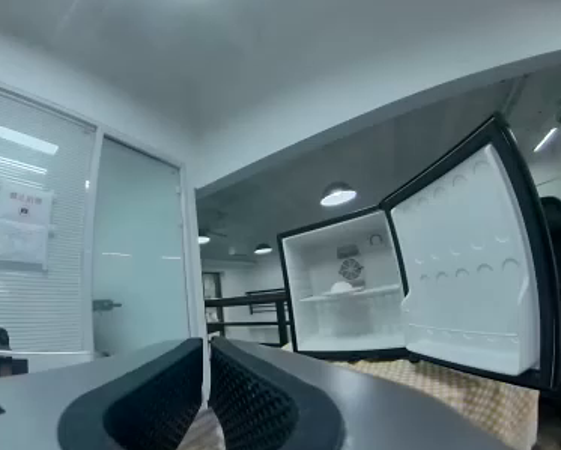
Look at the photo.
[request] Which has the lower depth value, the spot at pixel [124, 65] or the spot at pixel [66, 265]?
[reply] The spot at pixel [66, 265]
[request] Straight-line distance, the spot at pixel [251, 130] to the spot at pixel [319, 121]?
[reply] 2.1 feet
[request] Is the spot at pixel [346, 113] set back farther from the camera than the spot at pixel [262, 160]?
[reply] Nope
